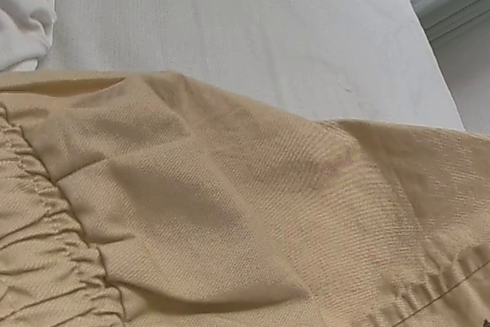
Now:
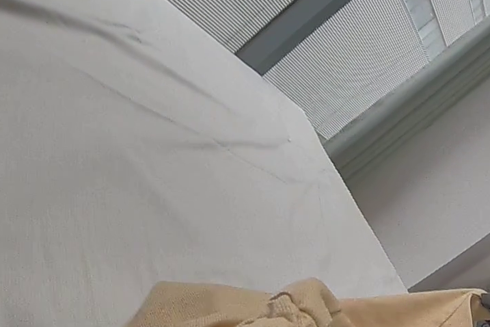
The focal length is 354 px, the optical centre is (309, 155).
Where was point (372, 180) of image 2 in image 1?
[449, 50]
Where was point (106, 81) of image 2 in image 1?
out of view
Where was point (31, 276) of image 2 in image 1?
[135, 1]
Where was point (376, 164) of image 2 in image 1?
[455, 35]
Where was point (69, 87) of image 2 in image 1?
out of view
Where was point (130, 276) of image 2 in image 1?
[242, 35]
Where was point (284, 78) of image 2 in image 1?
out of view
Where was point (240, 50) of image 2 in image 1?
out of view
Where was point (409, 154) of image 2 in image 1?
out of view
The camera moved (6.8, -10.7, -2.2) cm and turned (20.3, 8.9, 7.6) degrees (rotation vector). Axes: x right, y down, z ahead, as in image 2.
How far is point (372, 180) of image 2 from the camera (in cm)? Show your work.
In image 1: (449, 50)
Lens distortion: too large to triangulate
Depth by eye ~ 222.6 cm
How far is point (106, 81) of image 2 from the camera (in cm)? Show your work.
In image 1: out of view, so can't triangulate
Depth by eye ~ 48.6 cm
